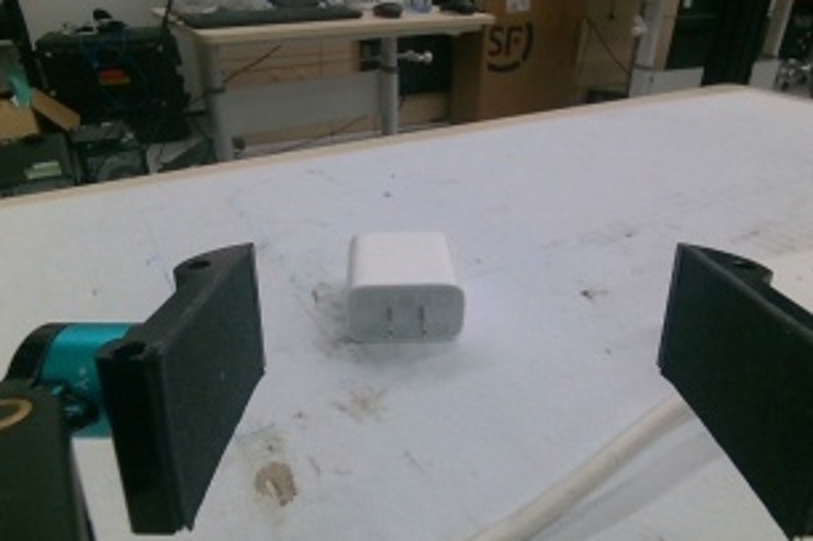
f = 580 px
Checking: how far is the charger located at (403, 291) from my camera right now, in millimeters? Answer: ~228 millimeters
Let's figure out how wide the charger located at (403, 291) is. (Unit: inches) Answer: ~1.7 inches
